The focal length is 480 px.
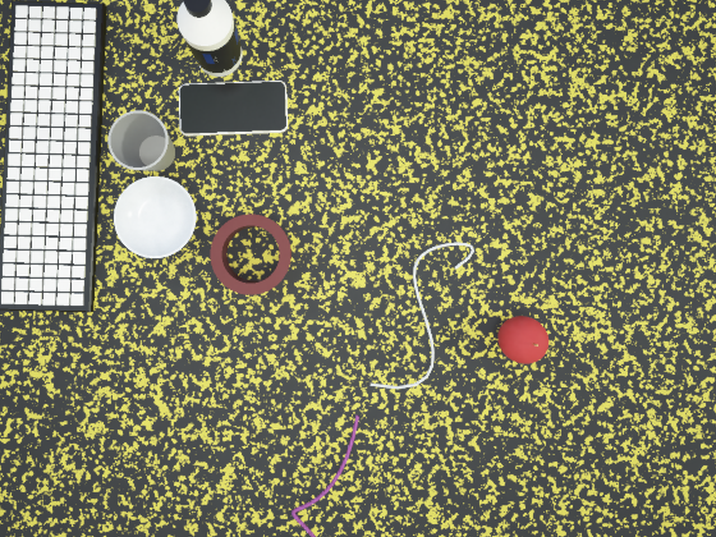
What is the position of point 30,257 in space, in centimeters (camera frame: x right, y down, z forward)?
(-45.2, -1.5, 61.7)

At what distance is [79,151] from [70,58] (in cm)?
13.2

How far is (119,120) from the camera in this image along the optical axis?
56.3cm

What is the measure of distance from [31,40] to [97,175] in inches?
8.28

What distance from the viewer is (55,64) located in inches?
23.84

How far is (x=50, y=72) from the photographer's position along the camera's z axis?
1.993ft

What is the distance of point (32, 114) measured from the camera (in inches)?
23.82

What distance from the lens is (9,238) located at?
2.000ft

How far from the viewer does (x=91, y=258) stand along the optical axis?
0.628 metres

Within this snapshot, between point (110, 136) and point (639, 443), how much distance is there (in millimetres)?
830

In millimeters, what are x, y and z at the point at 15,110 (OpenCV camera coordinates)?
(-474, -218, 602)

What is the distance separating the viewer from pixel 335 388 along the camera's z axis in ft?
2.277

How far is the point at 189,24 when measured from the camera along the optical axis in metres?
0.526

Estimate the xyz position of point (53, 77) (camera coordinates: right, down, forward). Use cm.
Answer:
(-42.6, -26.6, 60.9)

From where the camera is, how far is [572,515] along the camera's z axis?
74.5 cm

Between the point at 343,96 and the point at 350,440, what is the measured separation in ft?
1.587
